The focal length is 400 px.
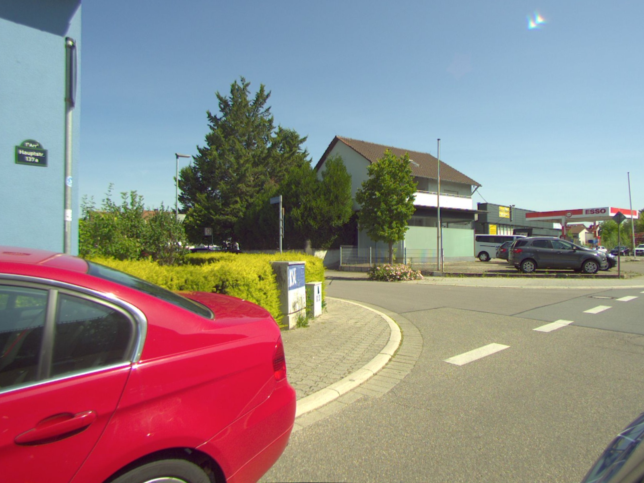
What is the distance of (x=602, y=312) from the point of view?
29.4 ft

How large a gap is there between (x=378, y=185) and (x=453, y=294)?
25.2 feet

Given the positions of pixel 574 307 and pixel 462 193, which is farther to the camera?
pixel 462 193

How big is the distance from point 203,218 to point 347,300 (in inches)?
999

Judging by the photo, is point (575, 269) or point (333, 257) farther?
point (333, 257)

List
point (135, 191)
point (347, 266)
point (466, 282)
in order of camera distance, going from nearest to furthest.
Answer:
point (135, 191), point (466, 282), point (347, 266)

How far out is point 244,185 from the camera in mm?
33054

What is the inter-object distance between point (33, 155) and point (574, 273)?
65.8 ft

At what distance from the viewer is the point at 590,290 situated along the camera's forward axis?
43.3 feet

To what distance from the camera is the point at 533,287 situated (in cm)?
1423

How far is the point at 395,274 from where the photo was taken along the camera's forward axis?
17932mm

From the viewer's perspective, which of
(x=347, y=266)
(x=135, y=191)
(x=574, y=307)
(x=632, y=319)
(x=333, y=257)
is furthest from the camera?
(x=333, y=257)

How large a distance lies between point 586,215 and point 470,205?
20.3 meters

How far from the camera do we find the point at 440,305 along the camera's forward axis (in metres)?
9.82

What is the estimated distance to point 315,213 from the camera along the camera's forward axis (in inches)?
1054

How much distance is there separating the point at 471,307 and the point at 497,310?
24.4 inches

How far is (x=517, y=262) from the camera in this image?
63.3 feet

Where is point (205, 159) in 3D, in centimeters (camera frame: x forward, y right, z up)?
(3598, -1064, 722)

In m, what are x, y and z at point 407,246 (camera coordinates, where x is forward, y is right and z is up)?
(25.72, 5.47, -0.29)

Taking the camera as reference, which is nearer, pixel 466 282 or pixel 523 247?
pixel 466 282

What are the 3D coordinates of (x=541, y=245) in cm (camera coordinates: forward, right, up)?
(1896, 1022, -16)

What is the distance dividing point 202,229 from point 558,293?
2777 cm

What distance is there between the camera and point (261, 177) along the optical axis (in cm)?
3364
